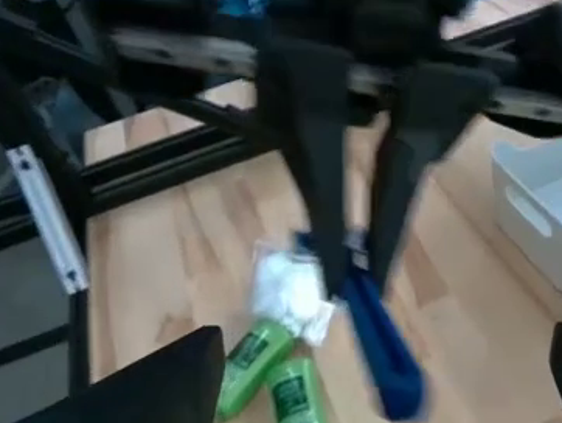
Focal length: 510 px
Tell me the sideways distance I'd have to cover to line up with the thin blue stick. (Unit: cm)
0.5 cm left.

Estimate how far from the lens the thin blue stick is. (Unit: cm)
10.8 cm.

